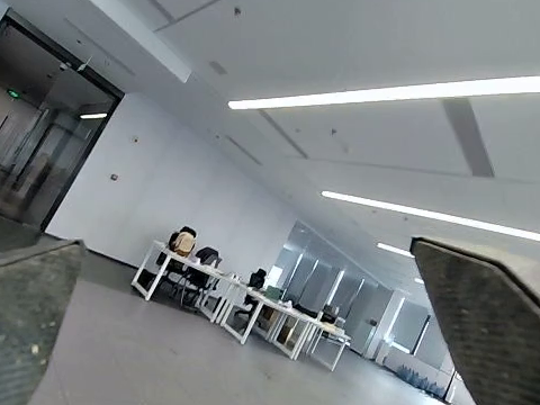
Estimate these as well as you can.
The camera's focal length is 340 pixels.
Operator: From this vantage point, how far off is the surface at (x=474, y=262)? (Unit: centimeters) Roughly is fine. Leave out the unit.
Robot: 7
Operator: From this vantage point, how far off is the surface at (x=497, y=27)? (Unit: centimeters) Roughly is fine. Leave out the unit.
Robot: 175
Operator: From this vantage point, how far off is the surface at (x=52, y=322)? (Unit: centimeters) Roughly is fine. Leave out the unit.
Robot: 8
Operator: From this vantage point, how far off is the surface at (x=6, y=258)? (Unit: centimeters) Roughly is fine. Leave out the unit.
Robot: 6
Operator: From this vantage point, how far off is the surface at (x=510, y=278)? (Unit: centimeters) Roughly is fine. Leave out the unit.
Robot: 6
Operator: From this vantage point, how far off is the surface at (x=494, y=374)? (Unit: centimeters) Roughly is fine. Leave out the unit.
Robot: 6
